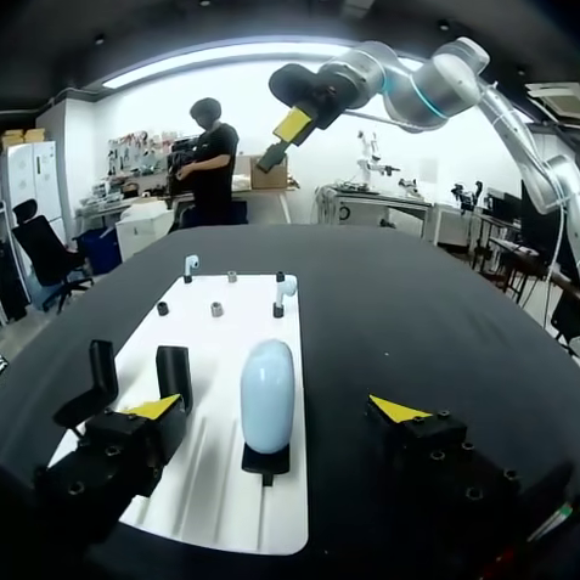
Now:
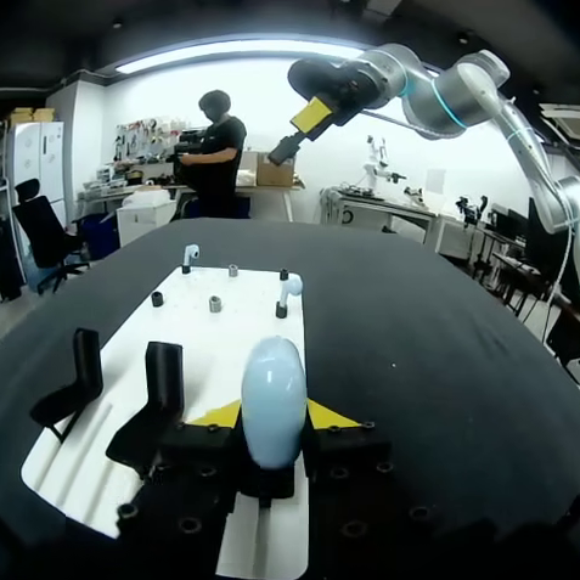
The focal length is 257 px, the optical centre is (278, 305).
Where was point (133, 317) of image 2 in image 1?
[141, 327]
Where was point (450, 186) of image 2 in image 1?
[444, 175]
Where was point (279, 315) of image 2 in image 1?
[276, 315]
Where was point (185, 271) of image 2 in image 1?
[187, 281]
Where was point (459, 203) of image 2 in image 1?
[454, 191]
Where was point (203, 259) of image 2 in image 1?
[203, 268]
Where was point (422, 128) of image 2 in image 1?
[404, 123]
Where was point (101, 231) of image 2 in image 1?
[102, 246]
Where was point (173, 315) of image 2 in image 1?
[178, 322]
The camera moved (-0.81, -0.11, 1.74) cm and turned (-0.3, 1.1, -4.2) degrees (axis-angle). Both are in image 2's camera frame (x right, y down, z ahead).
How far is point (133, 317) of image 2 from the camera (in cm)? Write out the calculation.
Match in image 1: (141, 327)
Lens distortion: too large to triangulate
Depth ≈ 21.0 cm
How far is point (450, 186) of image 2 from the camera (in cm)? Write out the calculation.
Match in image 1: (444, 175)
Lens distortion: too large to triangulate
Depth ≈ 247.2 cm
